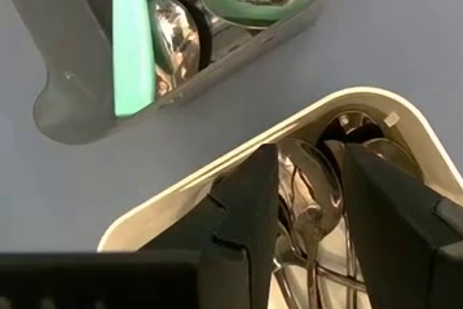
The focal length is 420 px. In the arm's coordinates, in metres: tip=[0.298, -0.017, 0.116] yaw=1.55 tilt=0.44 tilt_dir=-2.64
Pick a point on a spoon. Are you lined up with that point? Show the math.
Spoon: pixel (312, 193)
Where the gripper would land: (352, 135)
Error right in the picture ≈ -0.017 m
Error up in the picture ≈ -0.023 m
Picture right, in the arm's axes = (cos(yaw), sin(yaw)) = (cos(1.55), sin(1.55)) = (0.021, 1.000)
Picture up, in the arm's axes = (-sin(yaw), cos(yaw)) = (-1.000, 0.021)
Move = error right × picture right + error up × picture up = -0.017 × (0.021, 1.000) + (-0.023) × (-1.000, 0.021) = (0.023, -0.017) m
New position = tip + move = (0.298, -0.017) + (0.023, -0.017) = (0.321, -0.034) m
Distance to move = √(0.023² + (-0.017)²) = 0.029 m
Lined up (within 0.02 m)? 0.029 ≥ 0.02, so no
